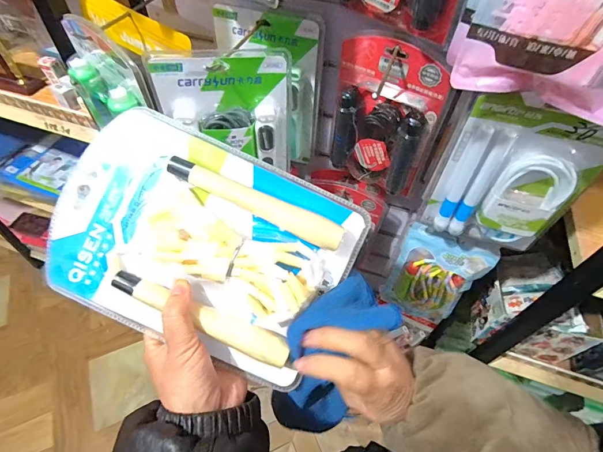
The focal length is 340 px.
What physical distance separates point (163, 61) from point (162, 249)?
9.63 inches

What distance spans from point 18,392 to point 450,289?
147.3cm

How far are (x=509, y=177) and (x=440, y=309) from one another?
37.7cm

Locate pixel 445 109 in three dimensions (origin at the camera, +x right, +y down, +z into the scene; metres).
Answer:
(0.191, -0.154, 0.451)

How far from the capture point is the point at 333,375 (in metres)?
0.263

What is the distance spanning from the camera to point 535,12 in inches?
10.31

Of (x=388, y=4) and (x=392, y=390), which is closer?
(x=392, y=390)

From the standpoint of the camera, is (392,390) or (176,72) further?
(176,72)

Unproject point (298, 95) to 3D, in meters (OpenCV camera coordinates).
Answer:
(-0.004, -0.200, 0.522)

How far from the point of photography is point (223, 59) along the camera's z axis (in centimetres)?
40.0

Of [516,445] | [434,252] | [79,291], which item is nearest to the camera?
[516,445]

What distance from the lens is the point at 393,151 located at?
0.513 metres

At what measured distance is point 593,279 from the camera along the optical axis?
2.092 ft

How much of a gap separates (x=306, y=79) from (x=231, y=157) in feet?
0.903

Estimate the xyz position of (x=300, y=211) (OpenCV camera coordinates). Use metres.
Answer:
(-0.001, -0.012, 0.289)

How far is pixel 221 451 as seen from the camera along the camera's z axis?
0.761 feet

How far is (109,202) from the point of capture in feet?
0.974

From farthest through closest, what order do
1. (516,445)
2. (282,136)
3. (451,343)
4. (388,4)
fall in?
(451,343)
(282,136)
(388,4)
(516,445)

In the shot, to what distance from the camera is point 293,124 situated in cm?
54.9

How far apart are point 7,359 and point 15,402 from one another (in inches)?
6.94

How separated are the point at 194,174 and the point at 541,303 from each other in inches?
29.30

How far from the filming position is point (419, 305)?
2.404ft

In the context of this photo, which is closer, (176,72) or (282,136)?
(176,72)
